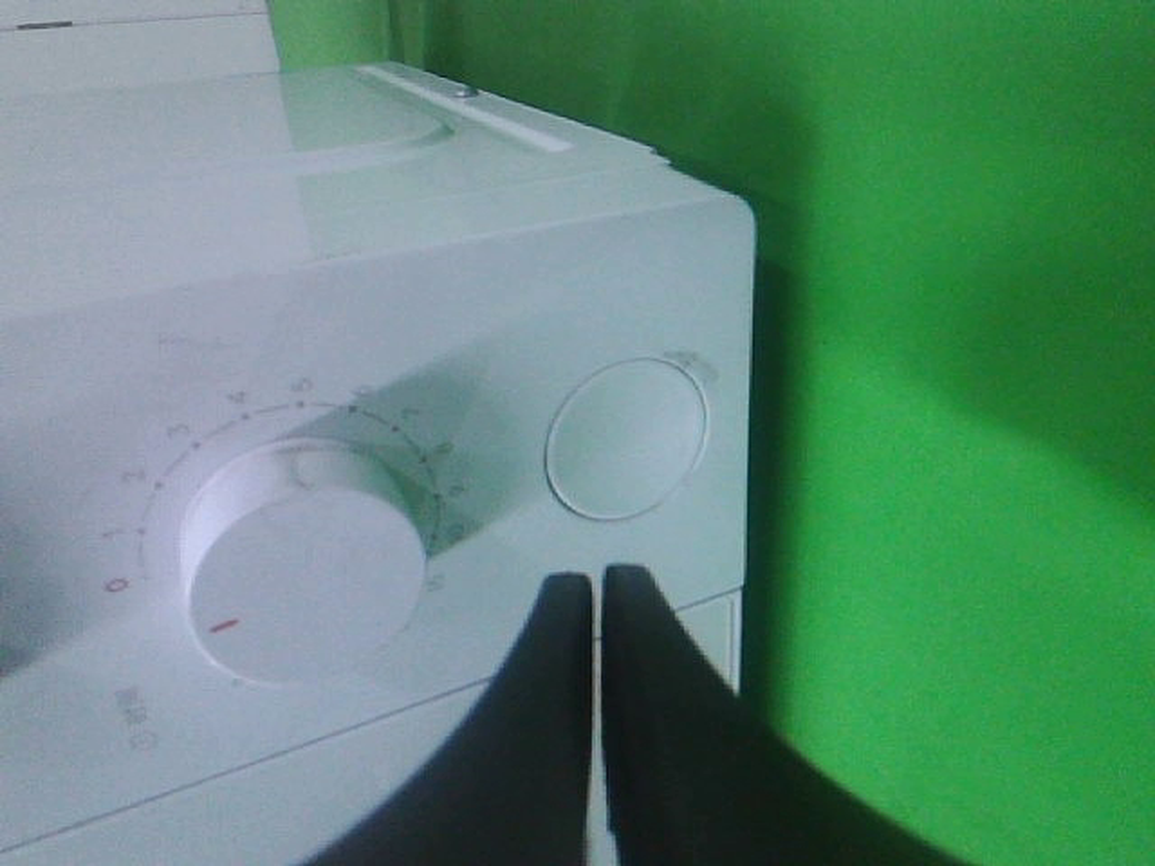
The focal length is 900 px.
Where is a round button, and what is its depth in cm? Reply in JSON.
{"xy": [627, 433], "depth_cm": 17.0}
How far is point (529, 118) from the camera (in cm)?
23.5
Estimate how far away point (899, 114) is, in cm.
14.9
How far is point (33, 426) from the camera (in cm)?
13.1
